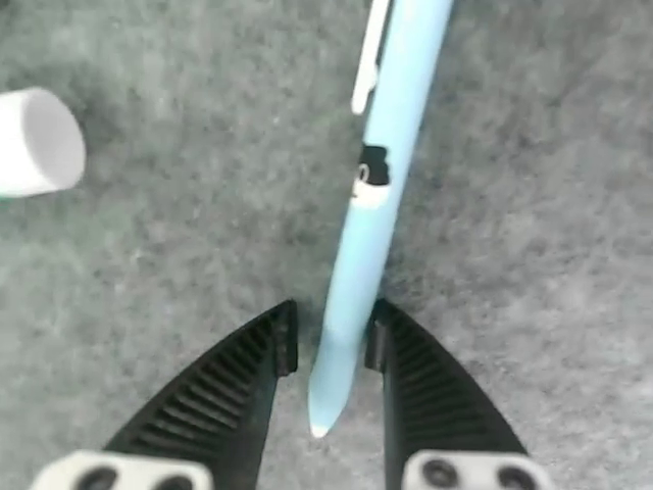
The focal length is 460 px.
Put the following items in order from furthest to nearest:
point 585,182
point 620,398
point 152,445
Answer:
point 620,398 → point 585,182 → point 152,445

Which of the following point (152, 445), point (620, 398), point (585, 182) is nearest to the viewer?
point (152, 445)

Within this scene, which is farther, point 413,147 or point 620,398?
point 620,398

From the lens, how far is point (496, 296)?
0.381ft

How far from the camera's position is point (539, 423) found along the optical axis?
13.2 cm

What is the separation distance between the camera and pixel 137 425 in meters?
0.084

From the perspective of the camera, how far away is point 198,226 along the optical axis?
4.28 inches

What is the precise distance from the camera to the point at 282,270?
11.3 centimetres

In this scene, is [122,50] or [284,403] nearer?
[122,50]

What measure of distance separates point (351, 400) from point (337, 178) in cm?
6.4

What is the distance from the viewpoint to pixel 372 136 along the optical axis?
0.316 feet

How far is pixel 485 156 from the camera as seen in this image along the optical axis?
102 millimetres

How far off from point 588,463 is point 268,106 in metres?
0.137

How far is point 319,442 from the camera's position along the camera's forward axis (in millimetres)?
135

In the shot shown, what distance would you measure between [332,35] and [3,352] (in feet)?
0.383

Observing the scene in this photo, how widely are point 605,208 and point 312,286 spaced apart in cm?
7.1

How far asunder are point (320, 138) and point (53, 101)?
5.3cm

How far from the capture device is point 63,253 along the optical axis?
0.365 feet

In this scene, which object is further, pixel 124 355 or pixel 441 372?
pixel 124 355

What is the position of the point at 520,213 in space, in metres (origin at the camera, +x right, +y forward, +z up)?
(0.043, 0.107, 0.007)

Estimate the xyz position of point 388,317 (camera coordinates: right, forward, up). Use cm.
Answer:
(1.2, 11.1, -1.8)

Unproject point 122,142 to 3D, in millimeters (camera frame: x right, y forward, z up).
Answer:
(-47, 101, 23)

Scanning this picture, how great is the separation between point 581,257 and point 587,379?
38mm
